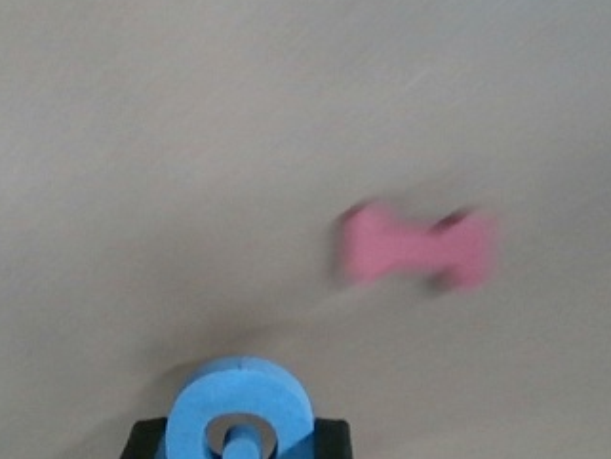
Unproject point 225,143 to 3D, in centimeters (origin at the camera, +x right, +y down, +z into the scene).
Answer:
(-1.8, -2.0, 16.7)

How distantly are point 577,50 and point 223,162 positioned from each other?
0.087 meters

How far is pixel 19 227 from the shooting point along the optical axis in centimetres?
16.5

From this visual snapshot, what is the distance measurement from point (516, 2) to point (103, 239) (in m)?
0.109

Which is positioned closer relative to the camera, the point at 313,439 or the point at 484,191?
the point at 313,439

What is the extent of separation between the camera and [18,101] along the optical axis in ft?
0.528

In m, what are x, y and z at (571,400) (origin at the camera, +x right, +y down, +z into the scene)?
(0.066, 0.042, 0.186)

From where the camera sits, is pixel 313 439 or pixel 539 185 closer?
pixel 313 439

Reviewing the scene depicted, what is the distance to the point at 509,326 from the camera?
18.1 cm

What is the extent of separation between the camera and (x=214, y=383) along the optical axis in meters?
0.152

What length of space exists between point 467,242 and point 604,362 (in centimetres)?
5.1

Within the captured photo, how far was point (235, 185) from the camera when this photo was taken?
0.554 feet

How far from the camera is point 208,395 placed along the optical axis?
0.500ft

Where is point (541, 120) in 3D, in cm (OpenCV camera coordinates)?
(5.6, -2.6, 17.4)

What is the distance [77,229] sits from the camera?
6.57 inches

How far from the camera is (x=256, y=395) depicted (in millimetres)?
152

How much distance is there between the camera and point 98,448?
176 mm

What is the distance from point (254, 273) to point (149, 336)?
2.9 cm

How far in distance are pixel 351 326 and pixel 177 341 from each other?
4.1 centimetres

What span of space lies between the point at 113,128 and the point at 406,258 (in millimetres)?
72
